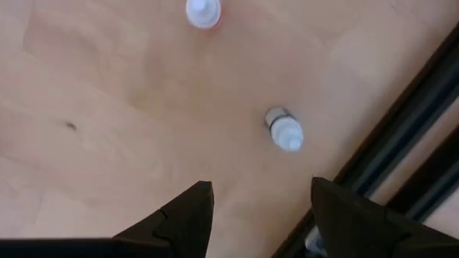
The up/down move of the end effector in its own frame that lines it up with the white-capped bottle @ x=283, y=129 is 1 centimeter up.
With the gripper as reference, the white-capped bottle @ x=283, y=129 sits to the right.
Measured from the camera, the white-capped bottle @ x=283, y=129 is 15 centimeters away.
